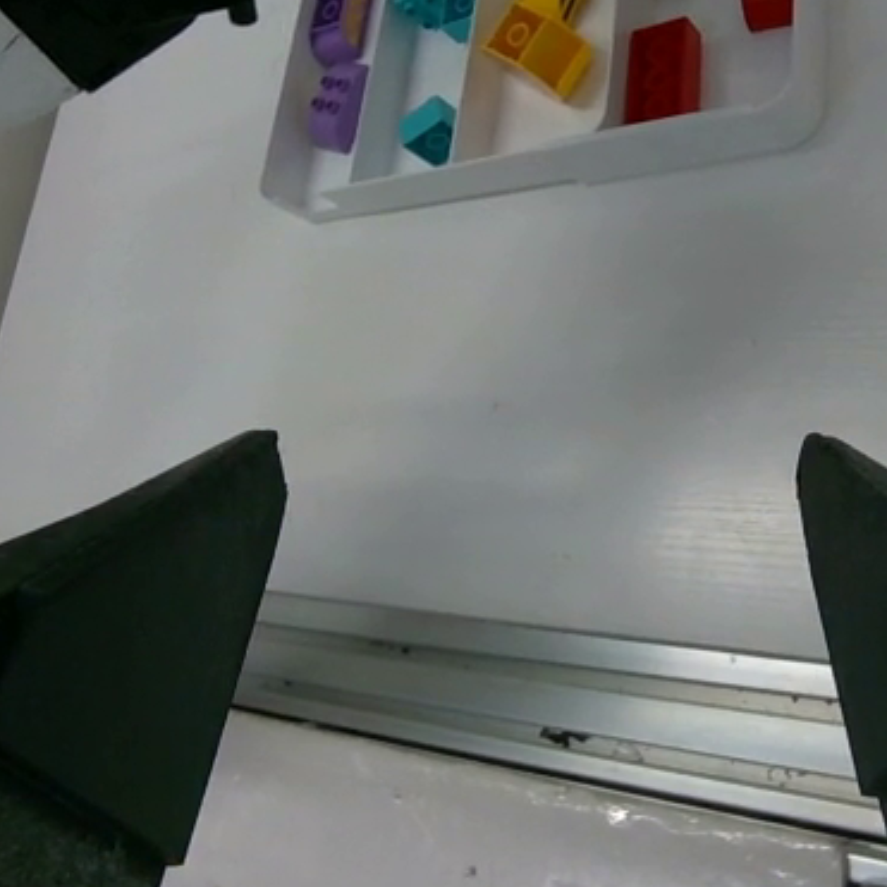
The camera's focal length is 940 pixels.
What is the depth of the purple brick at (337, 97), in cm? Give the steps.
Physical size ≈ 5.7 cm
Endpoints: (328, 149), (344, 65)
Size in the image = sqrt((344 - 328)^2 + (149 - 65)^2) = 86 px
Depth = focal length * physical size / size in the image = 940 * 5.7 / 86 = 62.3 cm
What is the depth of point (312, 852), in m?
0.48
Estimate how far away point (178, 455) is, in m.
0.63
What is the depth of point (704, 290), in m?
0.46
